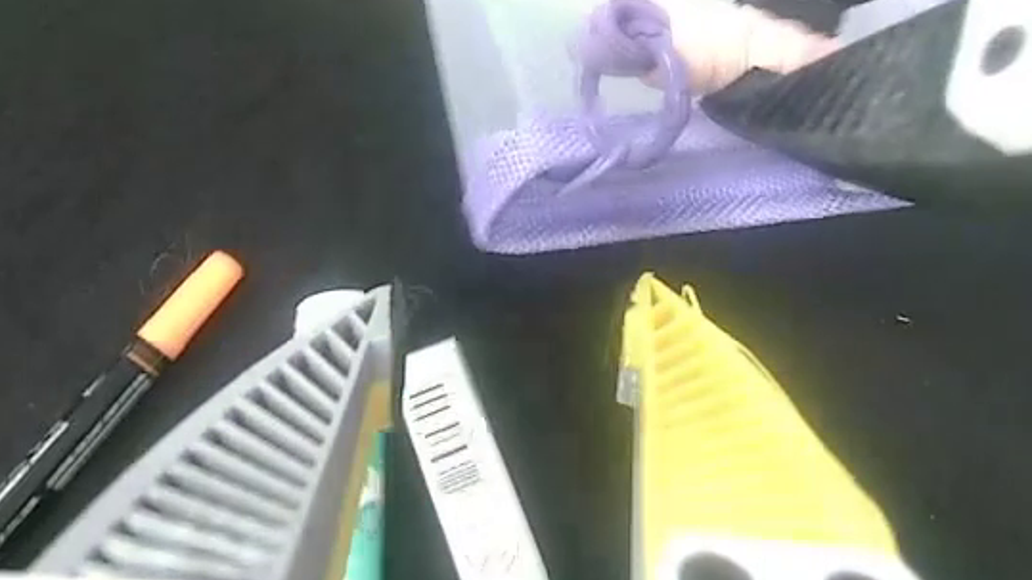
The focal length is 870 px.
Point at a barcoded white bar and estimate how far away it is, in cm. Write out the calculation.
Position in the image: (485, 527)
Edge pixels: (433, 505), (509, 478)
Span in pixels = √((509 − 433)² + (505 − 478)²) = 81 px
Actual span ≈ 1.6 cm
Distance from the camera = focal length × actual span ÷ span in pixels = 870 × 1.6 ÷ 81 = 17.2 cm
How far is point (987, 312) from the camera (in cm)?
20.8
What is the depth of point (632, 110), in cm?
14.6
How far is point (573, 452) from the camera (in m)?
0.195
